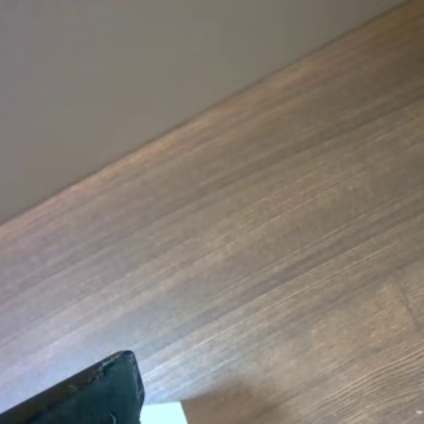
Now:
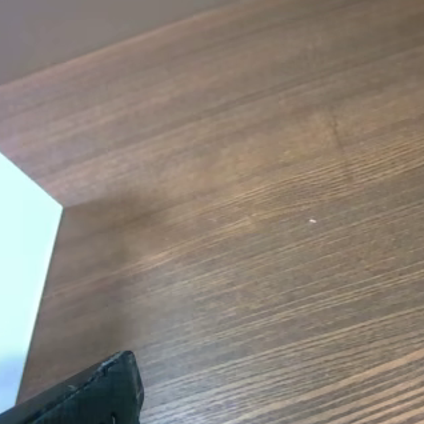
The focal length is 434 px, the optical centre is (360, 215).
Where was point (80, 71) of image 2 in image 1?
[95, 206]
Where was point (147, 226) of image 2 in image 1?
[274, 421]
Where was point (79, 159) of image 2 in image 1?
[164, 341]
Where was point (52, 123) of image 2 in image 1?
[104, 288]
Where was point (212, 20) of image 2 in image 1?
[223, 132]
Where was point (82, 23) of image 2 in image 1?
[81, 154]
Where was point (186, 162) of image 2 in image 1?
[279, 346]
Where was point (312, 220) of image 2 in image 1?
[418, 411]
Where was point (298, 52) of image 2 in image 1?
[339, 195]
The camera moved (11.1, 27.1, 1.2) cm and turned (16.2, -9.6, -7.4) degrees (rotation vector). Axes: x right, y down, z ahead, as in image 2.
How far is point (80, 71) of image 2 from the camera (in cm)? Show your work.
Match in image 1: (95, 206)
Lens distortion: small
With the camera's turn undone = (95, 206) rotated by (-16.2, 9.6, 7.4) degrees = (177, 299)
Disparity in y = 299 - 71 = 228 px
Pixels from centre = 299 - 215 = 84 px
Depth = (focal length * move down - pixels from centre * move ahead) / disparity = (434 * 27.1 - 84 * 1.2) / 228 = (11761.4 - 100.8) / 228 = 11660.6 / 228 = 51.1 cm
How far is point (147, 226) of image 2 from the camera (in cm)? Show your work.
Match in image 1: (274, 421)
Lens distortion: small
With the camera's turn undone = (274, 421) rotated by (-16.2, 9.6, 7.4) degrees = (300, 579)
Disparity in y = 579 - 226 = 353 px
Pixels from centre = 579 - 215 = 364 px
Depth = (focal length * move down - pixels from centre * move ahead) / disparity = (434 * 27.1 - 364 * 1.2) / 353 = (11761.4 - 436.8) / 353 = 11324.6 / 353 = 32.1 cm
